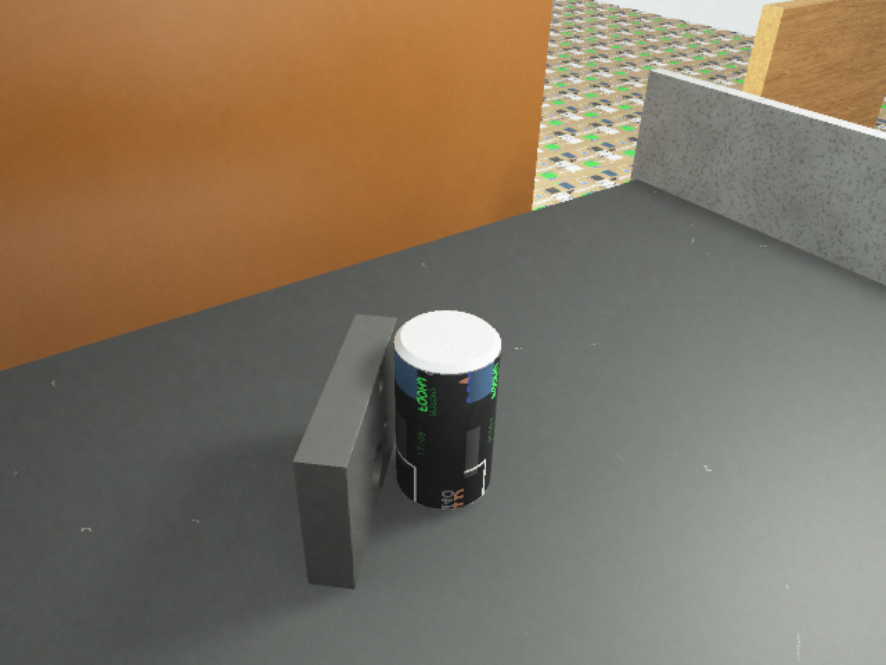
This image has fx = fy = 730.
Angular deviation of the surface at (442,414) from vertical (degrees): 0
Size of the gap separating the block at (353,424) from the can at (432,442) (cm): 0.8
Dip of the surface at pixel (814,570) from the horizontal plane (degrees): 0
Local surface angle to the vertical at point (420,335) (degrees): 90
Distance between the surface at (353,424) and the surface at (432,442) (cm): 6.4
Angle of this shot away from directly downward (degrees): 56
